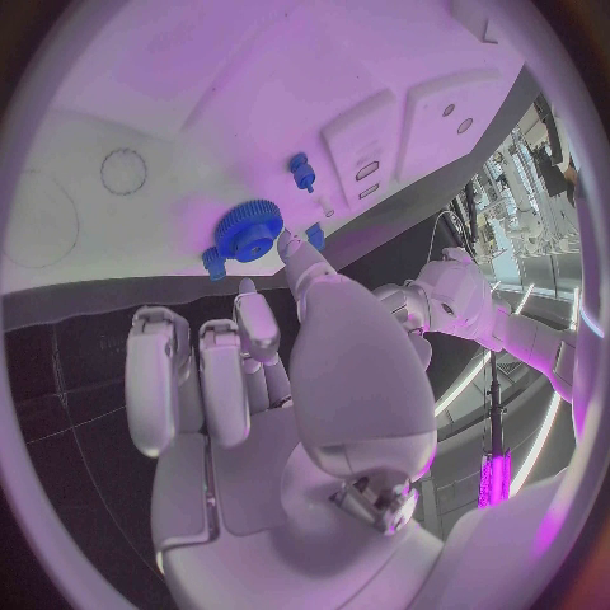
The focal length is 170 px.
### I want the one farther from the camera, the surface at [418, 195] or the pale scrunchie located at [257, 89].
pale scrunchie not found

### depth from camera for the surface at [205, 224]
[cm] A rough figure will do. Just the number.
11

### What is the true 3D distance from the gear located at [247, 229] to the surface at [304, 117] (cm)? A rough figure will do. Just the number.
8

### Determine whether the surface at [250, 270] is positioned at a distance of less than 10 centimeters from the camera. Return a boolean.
false

